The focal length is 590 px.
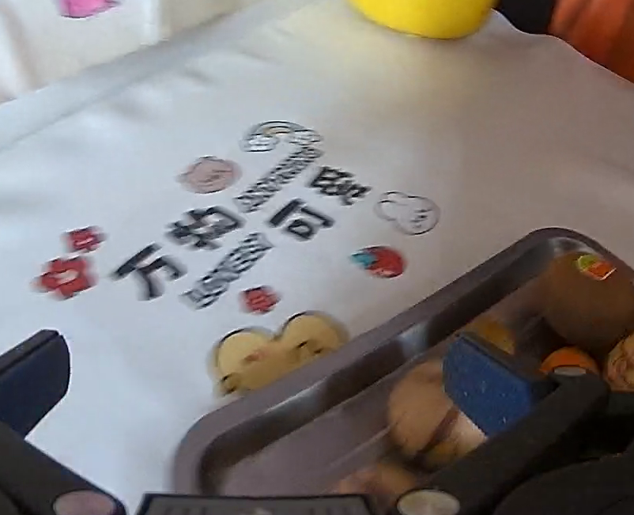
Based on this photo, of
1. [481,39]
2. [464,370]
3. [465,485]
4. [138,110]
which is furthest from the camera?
[481,39]

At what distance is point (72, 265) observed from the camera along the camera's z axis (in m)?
0.31

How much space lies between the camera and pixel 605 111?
21.58 inches

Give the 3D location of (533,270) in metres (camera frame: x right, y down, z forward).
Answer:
(0.138, 0.010, 0.356)

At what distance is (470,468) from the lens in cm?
7.2

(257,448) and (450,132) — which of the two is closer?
(257,448)

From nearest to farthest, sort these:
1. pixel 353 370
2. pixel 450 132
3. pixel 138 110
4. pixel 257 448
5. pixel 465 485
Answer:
pixel 465 485
pixel 257 448
pixel 353 370
pixel 138 110
pixel 450 132

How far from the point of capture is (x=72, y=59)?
37.6 cm

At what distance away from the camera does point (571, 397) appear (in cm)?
8.8

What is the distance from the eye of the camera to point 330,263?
0.34 m

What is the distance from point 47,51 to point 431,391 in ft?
1.06

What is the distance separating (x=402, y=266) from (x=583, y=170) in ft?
0.72

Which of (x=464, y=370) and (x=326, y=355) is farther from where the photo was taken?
(x=326, y=355)

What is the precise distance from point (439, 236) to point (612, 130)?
11.10 inches

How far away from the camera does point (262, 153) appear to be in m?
0.41

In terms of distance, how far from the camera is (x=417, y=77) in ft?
1.75

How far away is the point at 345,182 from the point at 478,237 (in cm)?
9.9

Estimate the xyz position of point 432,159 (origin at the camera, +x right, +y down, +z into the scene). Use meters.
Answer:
(0.089, -0.073, 0.437)

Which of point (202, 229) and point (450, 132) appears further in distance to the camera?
point (450, 132)

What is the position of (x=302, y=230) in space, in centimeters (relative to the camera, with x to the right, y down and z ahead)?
(-0.9, -1.6, 36.0)

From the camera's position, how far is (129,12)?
0.41 m

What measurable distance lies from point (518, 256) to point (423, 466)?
15.9 cm

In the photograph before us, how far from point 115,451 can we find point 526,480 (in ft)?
0.69
